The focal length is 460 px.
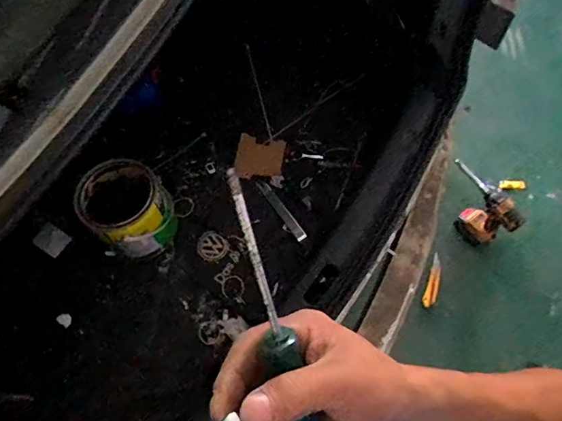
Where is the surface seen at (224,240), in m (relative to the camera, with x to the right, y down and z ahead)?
(-0.124, 0.066, 1.002)

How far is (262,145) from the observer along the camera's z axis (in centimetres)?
106.7

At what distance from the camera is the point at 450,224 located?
4.656ft

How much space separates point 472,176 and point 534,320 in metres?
0.662

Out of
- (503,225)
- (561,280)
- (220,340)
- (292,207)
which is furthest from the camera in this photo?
(561,280)

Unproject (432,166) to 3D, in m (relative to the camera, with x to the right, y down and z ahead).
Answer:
(0.339, -0.099, 1.020)

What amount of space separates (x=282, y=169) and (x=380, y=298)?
14.41 inches

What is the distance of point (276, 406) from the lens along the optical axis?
0.779 ft

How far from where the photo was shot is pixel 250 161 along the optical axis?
1.079 meters

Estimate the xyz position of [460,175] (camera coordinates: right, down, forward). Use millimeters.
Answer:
(516, -99, 1305)

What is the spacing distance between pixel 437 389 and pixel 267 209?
2.470 feet

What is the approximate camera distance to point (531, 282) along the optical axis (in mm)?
1519

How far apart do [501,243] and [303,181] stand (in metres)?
0.763

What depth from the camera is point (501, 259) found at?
1.460m

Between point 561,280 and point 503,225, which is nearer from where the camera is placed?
point 503,225

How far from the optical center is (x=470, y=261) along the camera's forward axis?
1.489 meters

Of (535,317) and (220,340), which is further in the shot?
(535,317)

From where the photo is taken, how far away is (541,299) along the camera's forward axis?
1542 mm

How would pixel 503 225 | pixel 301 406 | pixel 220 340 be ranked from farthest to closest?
1. pixel 503 225
2. pixel 220 340
3. pixel 301 406

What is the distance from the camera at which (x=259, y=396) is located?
0.791 ft

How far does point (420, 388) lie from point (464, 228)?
1.232 metres

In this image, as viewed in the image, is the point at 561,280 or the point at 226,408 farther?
the point at 561,280

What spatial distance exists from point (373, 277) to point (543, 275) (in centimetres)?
93.6
